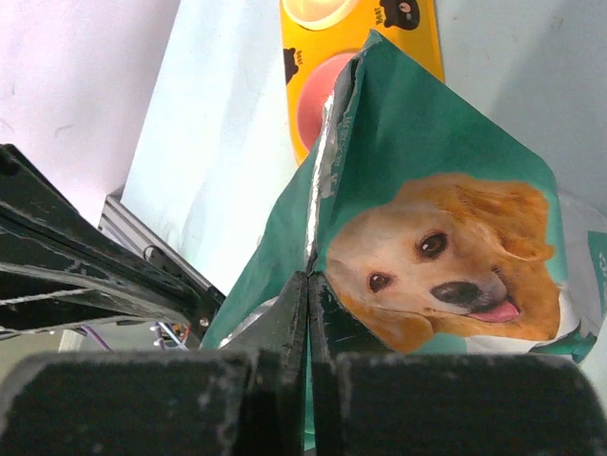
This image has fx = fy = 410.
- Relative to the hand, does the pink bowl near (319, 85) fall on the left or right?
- Right.
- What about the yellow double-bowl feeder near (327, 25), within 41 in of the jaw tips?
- Yes.
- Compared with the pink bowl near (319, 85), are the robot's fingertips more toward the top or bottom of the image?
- Bottom.
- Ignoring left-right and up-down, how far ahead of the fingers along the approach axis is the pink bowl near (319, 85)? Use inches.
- 14.8 in.
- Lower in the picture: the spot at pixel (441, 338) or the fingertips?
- The spot at pixel (441, 338).
